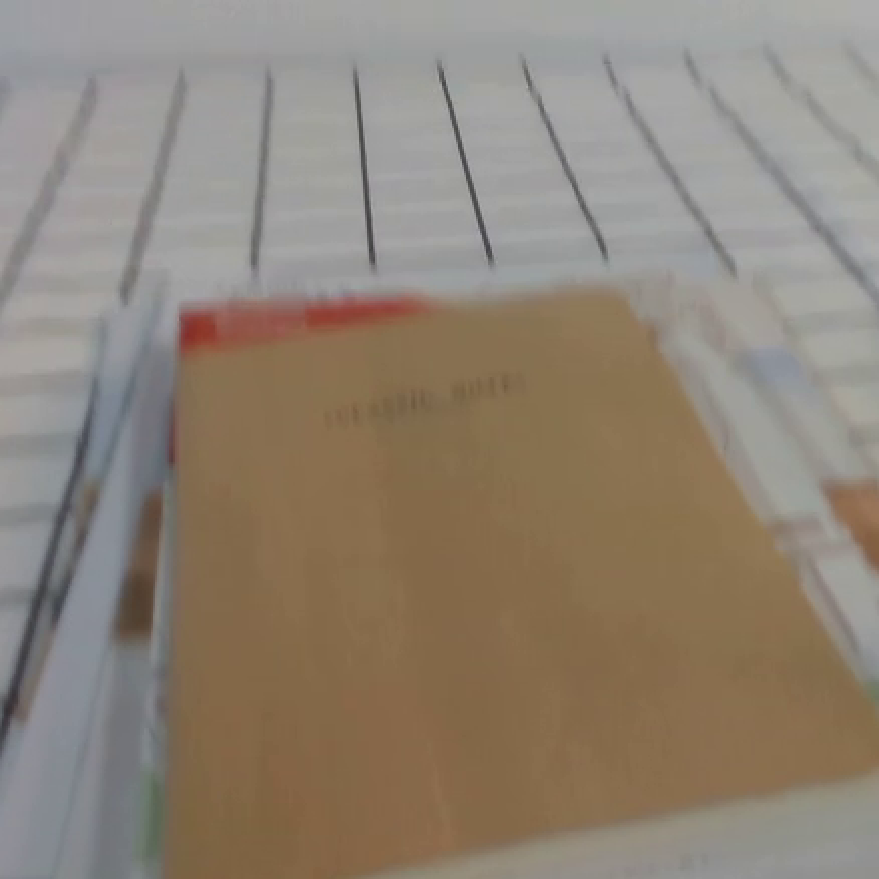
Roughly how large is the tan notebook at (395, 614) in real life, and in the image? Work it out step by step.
Real size ≈ 13.4 cm
Endpoints: (172, 652), (774, 551)
Apparent size = √((774 − 172)² + (652 − 551)²) = 610 px
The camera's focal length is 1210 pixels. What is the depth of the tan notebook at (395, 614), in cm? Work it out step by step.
Distance = focal length × real size / apparent size = 1210 × 13.4 / 610 = 26.6 cm
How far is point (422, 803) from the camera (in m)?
0.225
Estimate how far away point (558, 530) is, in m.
0.284
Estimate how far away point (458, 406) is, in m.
0.324
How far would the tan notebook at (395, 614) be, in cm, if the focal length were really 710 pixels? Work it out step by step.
Distance = focal length × real size / apparent size = 710 × 13.4 / 610 = 15.6 cm
